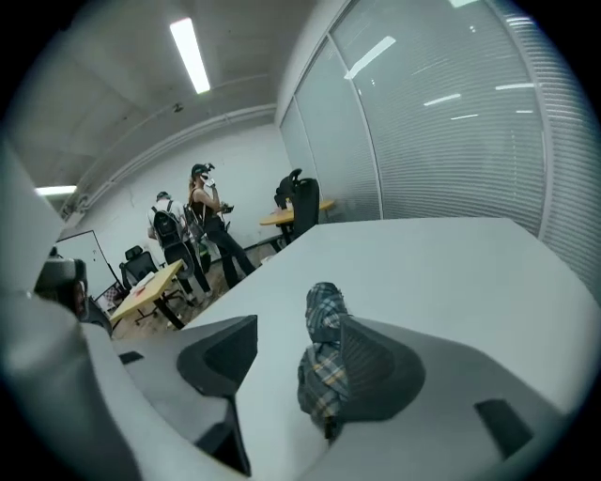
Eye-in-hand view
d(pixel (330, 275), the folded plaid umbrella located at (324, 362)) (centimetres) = 25.1
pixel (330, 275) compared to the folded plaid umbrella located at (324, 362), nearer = folded plaid umbrella located at (324, 362)
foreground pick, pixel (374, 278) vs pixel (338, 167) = pixel (374, 278)
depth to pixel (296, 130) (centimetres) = 187.0
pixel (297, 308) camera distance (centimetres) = 29.3
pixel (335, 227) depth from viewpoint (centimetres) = 69.0
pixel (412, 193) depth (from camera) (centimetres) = 77.1
